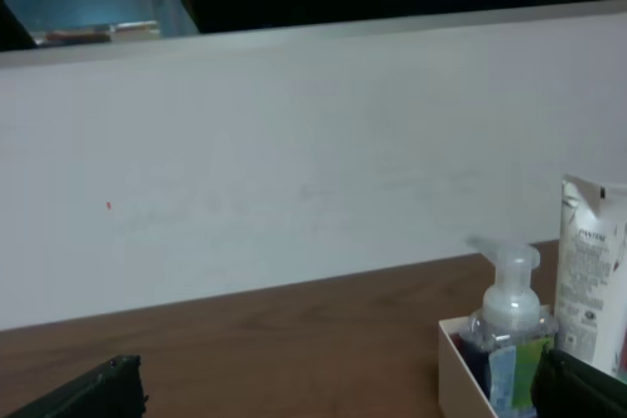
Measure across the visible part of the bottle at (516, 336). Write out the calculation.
Actual size ≈ 7.1 cm
Edge pixels: (459, 331), (552, 340)
Size in pixels = √((552 − 459)² + (340 − 331)²) = 93 px
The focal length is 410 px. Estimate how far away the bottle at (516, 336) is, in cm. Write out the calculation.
Depth = focal length × actual size ÷ size in pixels = 410 × 7.1 ÷ 93 = 31.3 cm
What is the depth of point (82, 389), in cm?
7.5
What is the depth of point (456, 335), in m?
0.346
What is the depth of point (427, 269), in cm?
66.3
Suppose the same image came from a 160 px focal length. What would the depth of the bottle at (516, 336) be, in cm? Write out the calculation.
Depth = focal length × actual size ÷ size in pixels = 160 × 7.1 ÷ 93 = 12.2 cm
